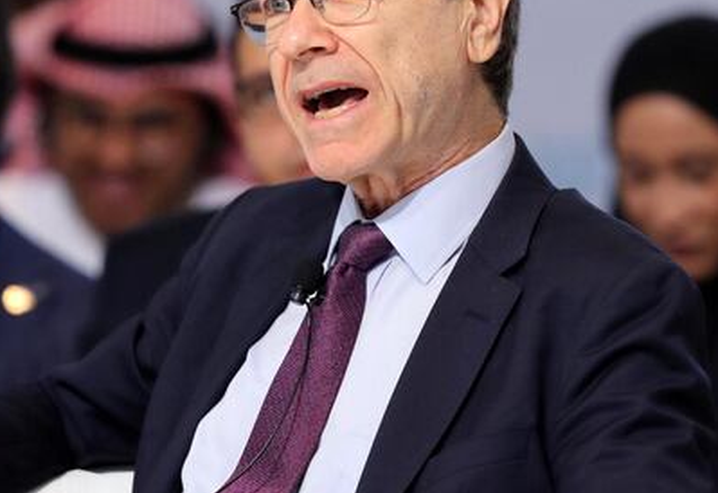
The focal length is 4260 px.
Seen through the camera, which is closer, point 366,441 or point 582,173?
point 366,441

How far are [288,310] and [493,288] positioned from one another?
1.77 feet

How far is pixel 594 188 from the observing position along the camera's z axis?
1110 cm

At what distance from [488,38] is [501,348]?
55 centimetres

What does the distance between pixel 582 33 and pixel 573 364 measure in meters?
6.30

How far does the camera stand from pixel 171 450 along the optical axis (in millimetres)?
5402

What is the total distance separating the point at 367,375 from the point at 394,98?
0.35 meters

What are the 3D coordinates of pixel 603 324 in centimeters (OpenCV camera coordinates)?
(28, 9, 488)

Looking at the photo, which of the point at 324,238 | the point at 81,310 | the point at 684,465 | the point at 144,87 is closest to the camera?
the point at 684,465

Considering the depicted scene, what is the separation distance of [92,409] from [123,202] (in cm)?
567

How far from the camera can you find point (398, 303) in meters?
5.29

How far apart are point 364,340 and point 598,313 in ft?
1.45

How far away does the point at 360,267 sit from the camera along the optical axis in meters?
5.37

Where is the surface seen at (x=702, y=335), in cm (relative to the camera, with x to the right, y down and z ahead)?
(41, 11, 506)

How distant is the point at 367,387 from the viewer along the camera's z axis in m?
5.17

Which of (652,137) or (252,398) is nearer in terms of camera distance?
(252,398)

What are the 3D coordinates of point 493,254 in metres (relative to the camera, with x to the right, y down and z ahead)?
(0.16, 0.01, 5.14)

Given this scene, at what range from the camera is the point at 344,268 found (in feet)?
17.7

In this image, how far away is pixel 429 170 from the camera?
545 cm

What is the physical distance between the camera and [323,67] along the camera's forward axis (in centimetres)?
529

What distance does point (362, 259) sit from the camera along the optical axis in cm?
536

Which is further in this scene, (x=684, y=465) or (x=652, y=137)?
(x=652, y=137)

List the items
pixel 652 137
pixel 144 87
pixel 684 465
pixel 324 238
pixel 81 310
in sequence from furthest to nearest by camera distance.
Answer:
1. pixel 144 87
2. pixel 652 137
3. pixel 81 310
4. pixel 324 238
5. pixel 684 465
